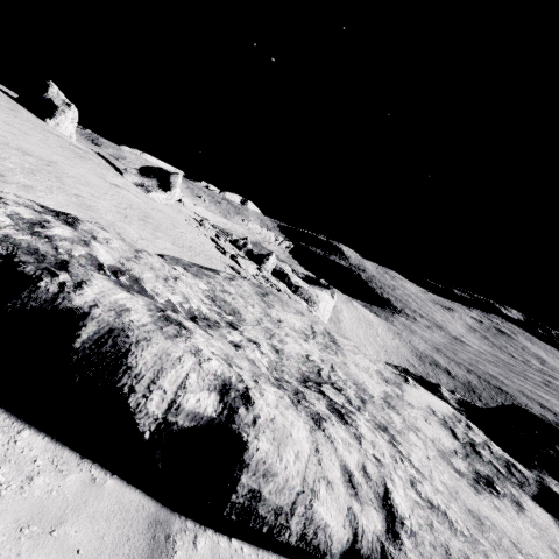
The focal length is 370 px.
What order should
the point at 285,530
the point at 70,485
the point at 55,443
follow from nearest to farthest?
the point at 70,485 → the point at 55,443 → the point at 285,530

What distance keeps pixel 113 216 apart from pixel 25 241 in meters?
7.48

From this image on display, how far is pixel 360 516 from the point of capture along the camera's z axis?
507 centimetres

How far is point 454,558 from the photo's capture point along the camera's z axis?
564 cm

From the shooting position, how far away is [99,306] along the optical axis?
15.6 ft

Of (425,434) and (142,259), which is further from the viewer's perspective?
(425,434)

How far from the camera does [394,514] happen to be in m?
5.54

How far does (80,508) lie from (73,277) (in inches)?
104

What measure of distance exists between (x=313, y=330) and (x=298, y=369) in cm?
379

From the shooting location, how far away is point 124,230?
11748 millimetres

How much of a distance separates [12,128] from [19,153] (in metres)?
3.06

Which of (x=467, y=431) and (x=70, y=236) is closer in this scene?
(x=70, y=236)

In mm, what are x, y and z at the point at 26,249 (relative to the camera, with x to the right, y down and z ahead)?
(-3290, -412, 5185)

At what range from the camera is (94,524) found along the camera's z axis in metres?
3.52

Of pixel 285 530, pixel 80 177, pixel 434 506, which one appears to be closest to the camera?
pixel 285 530

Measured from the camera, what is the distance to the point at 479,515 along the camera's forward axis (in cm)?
747

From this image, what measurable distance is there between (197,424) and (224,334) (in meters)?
2.83

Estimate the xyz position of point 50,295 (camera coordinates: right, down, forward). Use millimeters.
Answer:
(-2608, 161, 4573)

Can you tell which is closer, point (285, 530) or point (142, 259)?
point (285, 530)

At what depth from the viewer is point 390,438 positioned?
815 cm

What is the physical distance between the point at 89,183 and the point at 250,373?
11427 mm

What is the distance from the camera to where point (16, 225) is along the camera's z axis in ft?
17.9

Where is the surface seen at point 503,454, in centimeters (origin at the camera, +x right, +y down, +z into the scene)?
(685, 530, 1121)
